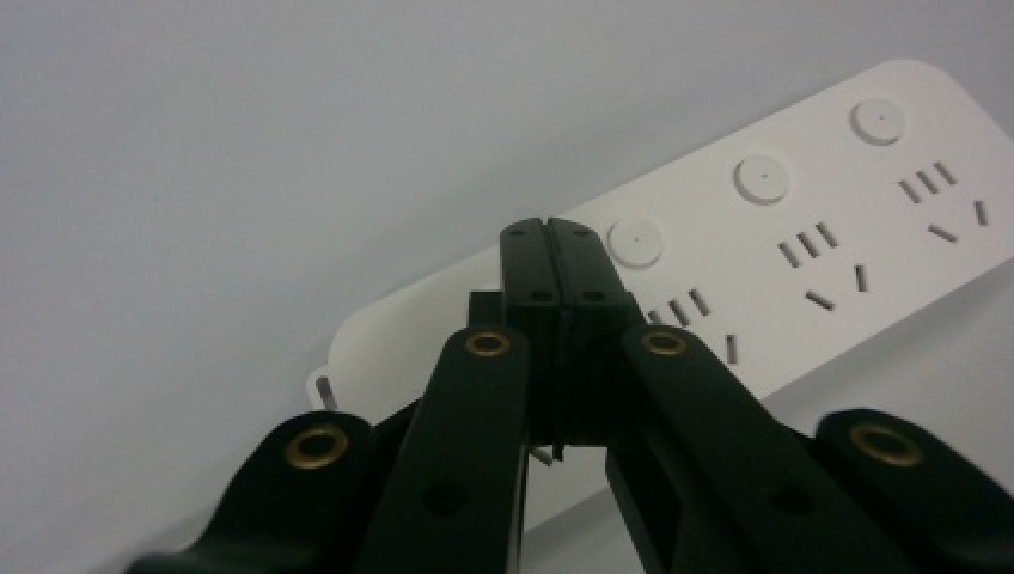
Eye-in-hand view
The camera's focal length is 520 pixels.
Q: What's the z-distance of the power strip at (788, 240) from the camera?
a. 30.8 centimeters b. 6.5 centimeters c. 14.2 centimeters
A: c.
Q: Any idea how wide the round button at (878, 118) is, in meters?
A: 0.015 meters
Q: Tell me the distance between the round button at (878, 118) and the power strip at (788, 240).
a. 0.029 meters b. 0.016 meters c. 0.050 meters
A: c.
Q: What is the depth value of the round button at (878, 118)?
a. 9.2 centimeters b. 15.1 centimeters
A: b.
